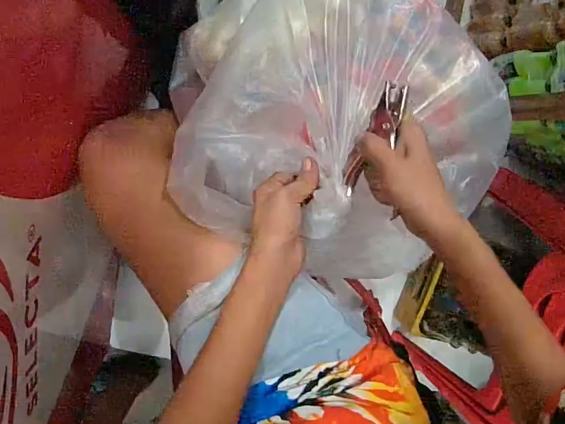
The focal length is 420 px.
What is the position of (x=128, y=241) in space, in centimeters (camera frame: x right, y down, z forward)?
(-15.5, 2.9, 40.5)

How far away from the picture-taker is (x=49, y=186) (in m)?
0.427

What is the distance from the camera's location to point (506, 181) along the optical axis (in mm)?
840

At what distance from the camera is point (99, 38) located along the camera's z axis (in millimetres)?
440

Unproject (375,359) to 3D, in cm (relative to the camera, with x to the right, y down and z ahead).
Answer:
(9.1, 14.0, 38.2)

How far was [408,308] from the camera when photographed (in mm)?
966

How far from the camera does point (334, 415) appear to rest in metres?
0.327

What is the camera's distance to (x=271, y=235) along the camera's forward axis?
1.162 ft

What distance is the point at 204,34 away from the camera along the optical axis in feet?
1.612

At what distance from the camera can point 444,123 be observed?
434 mm

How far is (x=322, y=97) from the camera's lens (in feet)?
1.372
